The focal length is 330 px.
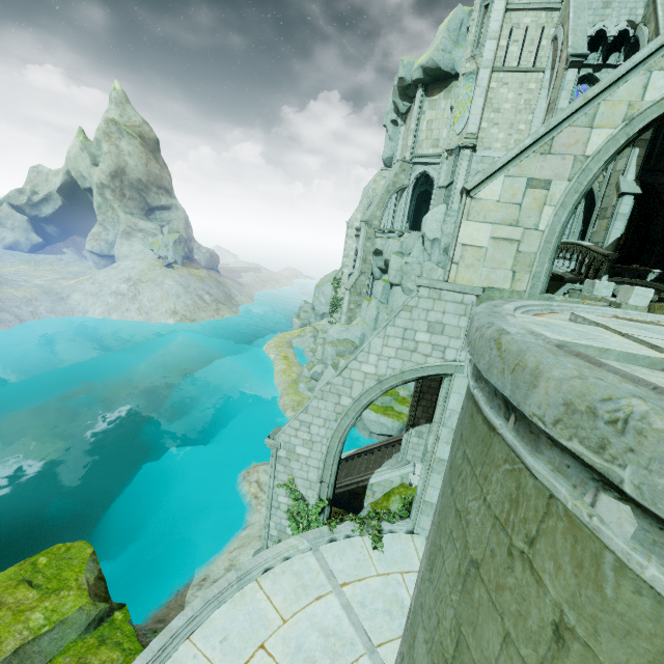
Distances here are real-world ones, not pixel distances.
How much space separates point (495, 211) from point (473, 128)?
20.7 m

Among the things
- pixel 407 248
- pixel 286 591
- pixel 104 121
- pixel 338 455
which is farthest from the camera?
pixel 104 121

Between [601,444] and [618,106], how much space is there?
9.11 metres

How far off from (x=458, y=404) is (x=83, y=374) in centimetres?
3918

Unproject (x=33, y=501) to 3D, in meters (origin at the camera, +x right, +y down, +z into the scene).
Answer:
(-19.91, 11.32, 22.16)

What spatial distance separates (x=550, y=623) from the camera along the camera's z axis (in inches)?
54.1

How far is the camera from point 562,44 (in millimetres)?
19188

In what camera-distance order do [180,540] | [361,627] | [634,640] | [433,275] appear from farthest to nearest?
1. [433,275]
2. [180,540]
3. [361,627]
4. [634,640]

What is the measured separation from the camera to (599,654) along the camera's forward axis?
117cm

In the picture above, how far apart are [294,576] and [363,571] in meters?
1.87

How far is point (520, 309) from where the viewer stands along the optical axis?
10.8 ft

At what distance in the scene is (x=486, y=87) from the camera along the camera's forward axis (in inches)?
906

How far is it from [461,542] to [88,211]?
83538 mm

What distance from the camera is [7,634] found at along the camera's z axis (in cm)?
816

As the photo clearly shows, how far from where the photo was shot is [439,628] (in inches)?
90.1

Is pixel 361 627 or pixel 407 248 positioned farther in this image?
pixel 407 248

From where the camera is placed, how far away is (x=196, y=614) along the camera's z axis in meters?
7.28

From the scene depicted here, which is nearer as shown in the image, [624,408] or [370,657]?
[624,408]

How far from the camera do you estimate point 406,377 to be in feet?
30.5

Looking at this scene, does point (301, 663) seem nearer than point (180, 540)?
Yes

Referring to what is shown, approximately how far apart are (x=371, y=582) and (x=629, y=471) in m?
9.72

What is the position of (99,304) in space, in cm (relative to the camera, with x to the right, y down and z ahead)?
(-3052, -360, 4350)

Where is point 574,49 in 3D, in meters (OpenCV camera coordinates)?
(12.78, -14.92, 17.52)
